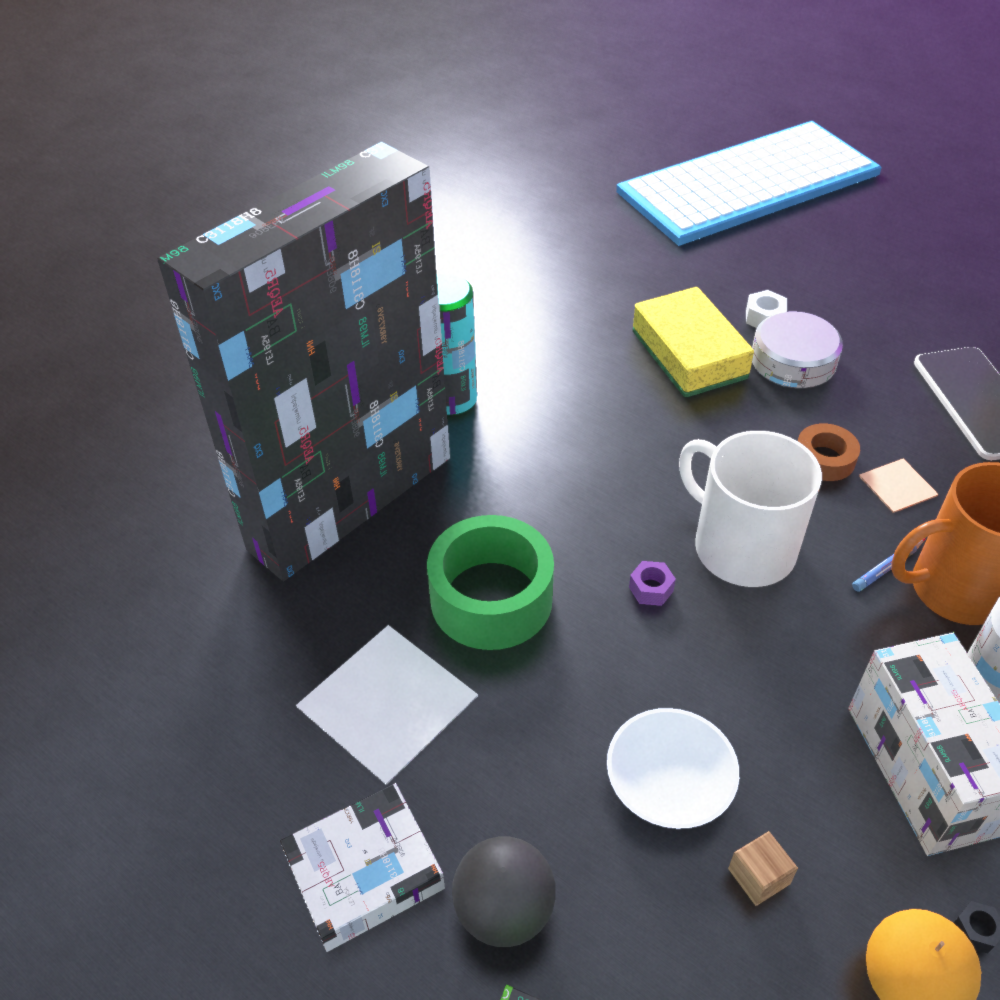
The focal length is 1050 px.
Query: For this image, determine the depth of the can at 796,349. [mm]
Result: Roughly 1025 millimeters from the viewpoint.
Query: How far does the camera sit from the tile at 387,703? [mm]
Result: Roughly 804 millimeters from the viewpoint.
Query: How far from the camera would you say the box at 362,866 is? [mm]
Result: That's 693 millimeters.
Query: Can you estimate how far the can at 796,349 is from the tile at 387,703? [mm]
Result: They're about 530 millimeters apart.
Query: Quick one: the spot at pixel 685,974 nearer the lens than the spot at pixel 793,55?
Result: Yes
Query: Tell me the distance from the viewpoint to the spot at pixel 709,779. [mm]
Result: Roughly 755 millimeters from the viewpoint.
Query: Taking the spot at pixel 997,607 as the reference, how far behind it is the spot at pixel 842,135 in depth? [mm]
Result: Depth difference is 612 millimeters.
